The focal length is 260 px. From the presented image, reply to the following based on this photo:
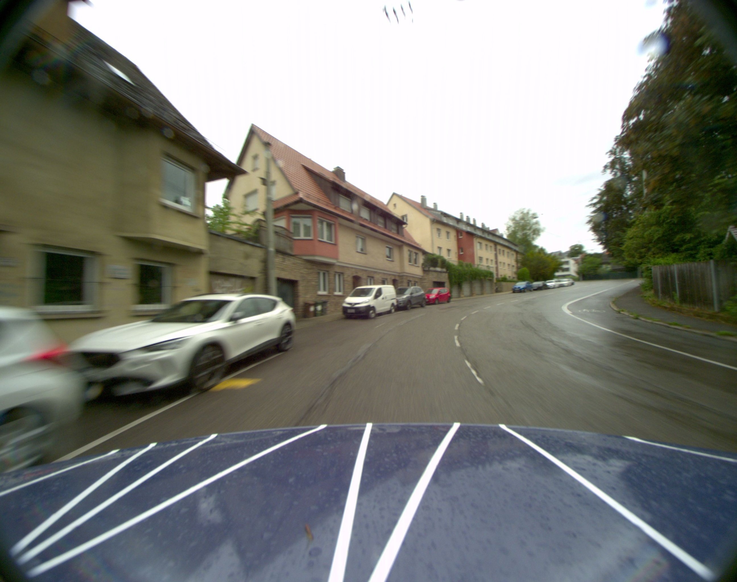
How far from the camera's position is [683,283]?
10524 mm

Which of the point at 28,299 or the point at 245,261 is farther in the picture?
the point at 245,261

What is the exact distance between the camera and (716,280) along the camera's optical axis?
8870 mm

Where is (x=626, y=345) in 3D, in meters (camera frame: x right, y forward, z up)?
(7.14, 7.20, -1.44)

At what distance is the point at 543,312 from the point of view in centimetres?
1446

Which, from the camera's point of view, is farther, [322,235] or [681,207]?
[322,235]

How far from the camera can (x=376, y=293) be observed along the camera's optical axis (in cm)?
1455

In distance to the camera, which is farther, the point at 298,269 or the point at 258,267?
the point at 298,269

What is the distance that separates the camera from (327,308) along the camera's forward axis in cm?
1559

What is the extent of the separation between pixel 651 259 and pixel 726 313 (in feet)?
34.3

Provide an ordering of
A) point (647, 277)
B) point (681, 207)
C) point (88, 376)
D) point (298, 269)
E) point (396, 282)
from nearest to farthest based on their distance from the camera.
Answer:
point (88, 376)
point (681, 207)
point (298, 269)
point (647, 277)
point (396, 282)

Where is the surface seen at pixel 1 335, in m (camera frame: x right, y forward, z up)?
(-3.13, 2.20, -0.36)

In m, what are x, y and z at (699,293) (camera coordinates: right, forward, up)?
(12.25, 9.61, 0.02)

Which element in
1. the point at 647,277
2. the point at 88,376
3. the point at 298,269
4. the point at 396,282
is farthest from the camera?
the point at 396,282

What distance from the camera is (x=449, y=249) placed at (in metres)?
40.4

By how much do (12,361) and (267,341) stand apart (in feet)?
12.1

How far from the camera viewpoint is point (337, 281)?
58.0ft

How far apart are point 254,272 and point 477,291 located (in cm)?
3080

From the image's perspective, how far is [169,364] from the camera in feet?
11.5

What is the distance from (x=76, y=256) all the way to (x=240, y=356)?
4410mm

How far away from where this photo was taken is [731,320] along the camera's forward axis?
8.16 m

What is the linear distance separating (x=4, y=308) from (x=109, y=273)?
166cm

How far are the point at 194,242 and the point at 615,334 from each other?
13.7m
